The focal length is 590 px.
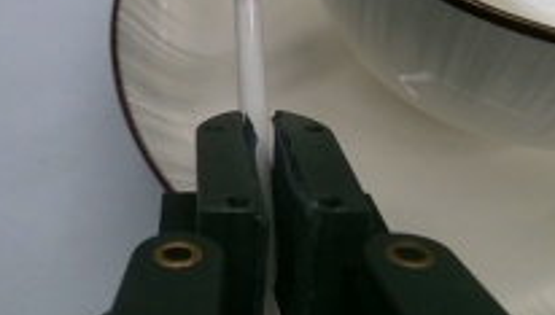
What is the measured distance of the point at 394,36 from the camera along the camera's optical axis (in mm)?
111

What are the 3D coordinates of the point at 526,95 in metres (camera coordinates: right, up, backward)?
(0.042, 0.011, -0.105)

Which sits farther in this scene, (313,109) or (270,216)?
(313,109)

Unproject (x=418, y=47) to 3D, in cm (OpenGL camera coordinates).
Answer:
(2.5, 2.0, -10.8)

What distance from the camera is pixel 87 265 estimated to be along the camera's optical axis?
0.145 meters

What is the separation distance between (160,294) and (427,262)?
1.23 inches

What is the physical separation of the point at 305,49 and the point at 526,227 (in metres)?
0.074

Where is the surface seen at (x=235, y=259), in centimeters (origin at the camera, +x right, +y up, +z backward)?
(-0.6, -1.4, -7.8)

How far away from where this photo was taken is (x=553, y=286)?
0.139 metres

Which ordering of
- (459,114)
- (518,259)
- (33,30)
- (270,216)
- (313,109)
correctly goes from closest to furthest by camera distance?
(270,216) → (459,114) → (518,259) → (313,109) → (33,30)

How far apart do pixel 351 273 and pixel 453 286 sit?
0.015 m

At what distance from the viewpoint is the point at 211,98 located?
0.529ft

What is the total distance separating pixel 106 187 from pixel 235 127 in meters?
0.068

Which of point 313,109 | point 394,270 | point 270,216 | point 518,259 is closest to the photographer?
point 394,270

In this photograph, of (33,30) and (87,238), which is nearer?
(87,238)

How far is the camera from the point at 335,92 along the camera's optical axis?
6.55 inches

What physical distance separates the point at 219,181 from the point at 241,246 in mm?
11

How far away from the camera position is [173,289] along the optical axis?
0.208ft

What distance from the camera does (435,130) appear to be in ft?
0.526

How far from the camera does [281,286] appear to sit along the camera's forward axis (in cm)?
9.0

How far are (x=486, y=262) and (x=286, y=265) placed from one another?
7.2cm

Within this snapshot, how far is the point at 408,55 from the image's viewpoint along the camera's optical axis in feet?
0.368

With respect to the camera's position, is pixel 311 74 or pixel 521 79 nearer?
pixel 521 79
